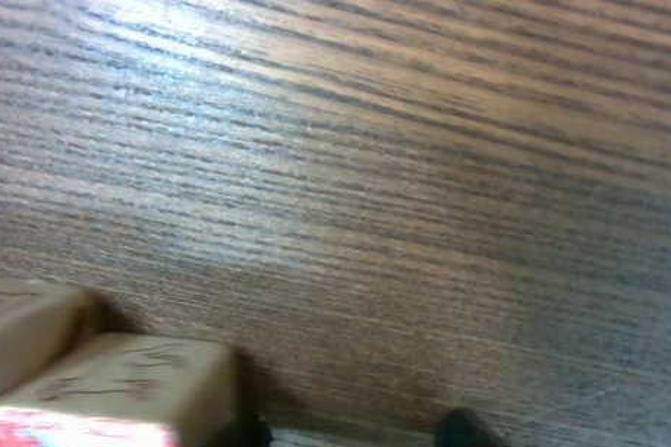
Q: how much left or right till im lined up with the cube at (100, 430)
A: Left 1.4 inches
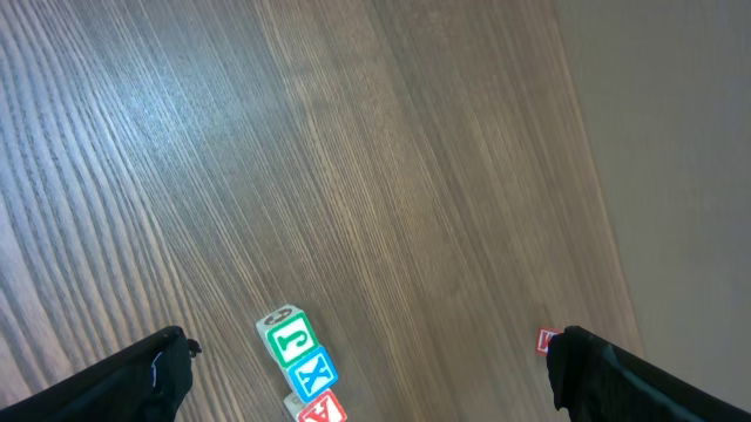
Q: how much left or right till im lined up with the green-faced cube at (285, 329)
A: Left 2.4 inches
